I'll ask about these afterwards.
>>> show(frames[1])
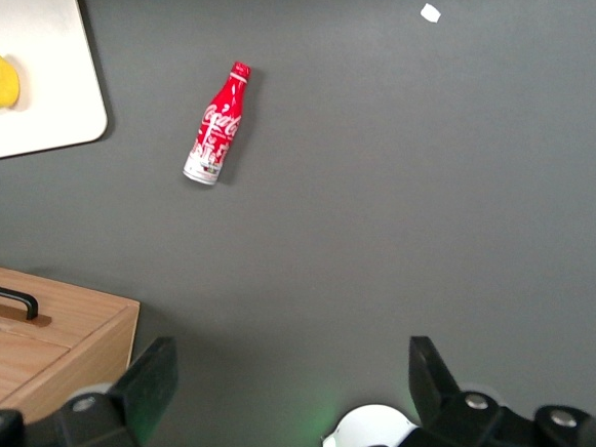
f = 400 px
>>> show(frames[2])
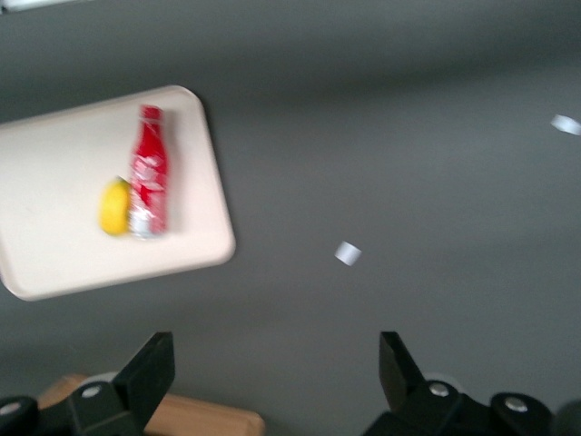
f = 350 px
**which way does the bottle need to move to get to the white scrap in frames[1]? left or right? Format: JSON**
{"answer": "right"}

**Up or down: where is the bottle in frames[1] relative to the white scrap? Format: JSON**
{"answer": "down"}

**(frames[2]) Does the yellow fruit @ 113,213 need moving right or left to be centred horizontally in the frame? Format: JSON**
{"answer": "right"}

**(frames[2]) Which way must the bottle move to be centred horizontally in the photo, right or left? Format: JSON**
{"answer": "right"}

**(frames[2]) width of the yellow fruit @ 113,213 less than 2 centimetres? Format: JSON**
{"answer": false}

